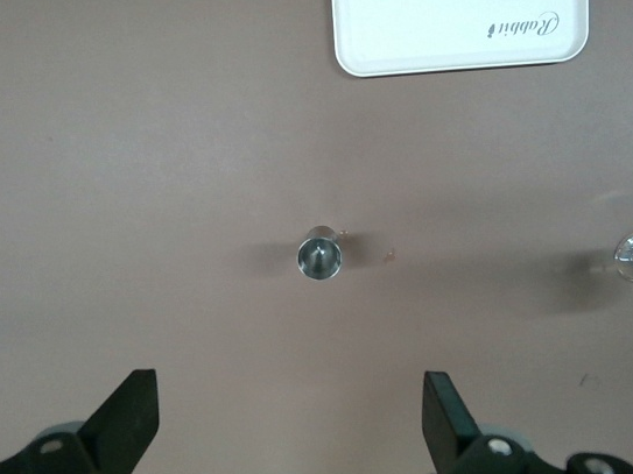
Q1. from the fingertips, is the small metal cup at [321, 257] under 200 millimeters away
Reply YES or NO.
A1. NO

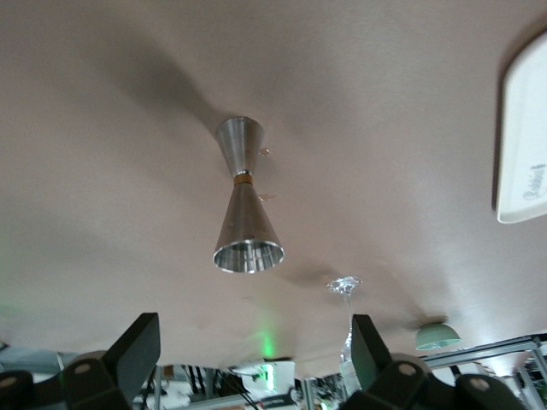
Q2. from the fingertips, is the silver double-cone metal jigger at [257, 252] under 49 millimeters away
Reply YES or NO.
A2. NO

